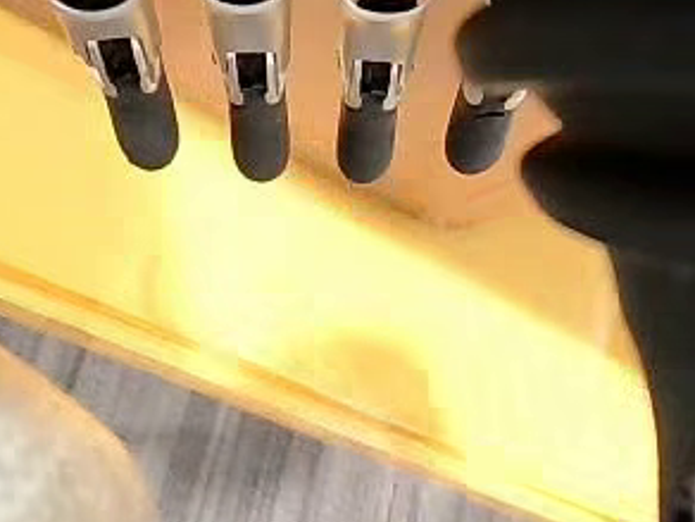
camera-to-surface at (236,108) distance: 16.8 cm
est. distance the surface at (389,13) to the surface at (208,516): 53.8 cm
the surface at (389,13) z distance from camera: 13.0 cm
